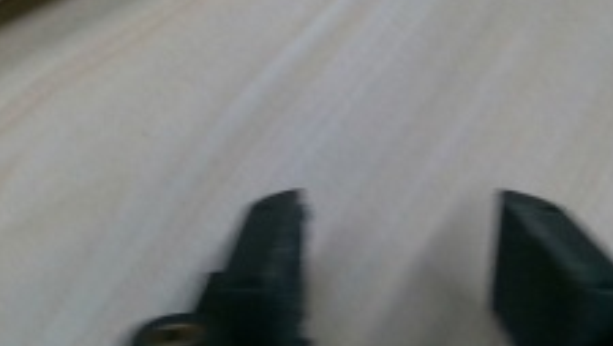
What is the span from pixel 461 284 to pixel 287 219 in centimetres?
4.4

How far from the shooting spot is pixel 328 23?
5.71 inches

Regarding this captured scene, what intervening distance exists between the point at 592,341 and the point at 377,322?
49mm

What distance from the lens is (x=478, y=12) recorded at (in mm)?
145

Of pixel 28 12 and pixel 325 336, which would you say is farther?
pixel 28 12

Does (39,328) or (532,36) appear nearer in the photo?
(39,328)

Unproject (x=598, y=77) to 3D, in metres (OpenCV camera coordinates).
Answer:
(0.068, -0.022, 0.135)

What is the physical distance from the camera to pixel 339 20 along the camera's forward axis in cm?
14.5

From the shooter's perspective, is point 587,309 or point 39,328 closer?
point 587,309

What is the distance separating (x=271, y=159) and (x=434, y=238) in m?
0.038

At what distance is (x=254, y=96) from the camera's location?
0.136 meters

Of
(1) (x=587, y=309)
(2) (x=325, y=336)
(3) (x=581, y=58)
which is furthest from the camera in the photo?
(3) (x=581, y=58)

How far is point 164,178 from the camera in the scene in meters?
0.127

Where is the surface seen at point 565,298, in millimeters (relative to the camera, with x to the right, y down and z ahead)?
(32, 15, 69)

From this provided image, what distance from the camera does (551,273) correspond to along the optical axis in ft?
0.239

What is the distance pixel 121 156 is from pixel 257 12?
0.159ft

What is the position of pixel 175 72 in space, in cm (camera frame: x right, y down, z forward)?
(-3.0, -2.3, 14.0)

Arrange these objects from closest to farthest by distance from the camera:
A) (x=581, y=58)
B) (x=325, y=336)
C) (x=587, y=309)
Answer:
(x=587, y=309)
(x=325, y=336)
(x=581, y=58)

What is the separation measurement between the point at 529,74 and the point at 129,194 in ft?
0.308

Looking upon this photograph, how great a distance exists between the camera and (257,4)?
14.9cm

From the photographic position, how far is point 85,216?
0.124 metres

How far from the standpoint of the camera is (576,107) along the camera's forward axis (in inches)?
5.16

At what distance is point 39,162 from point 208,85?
40 millimetres
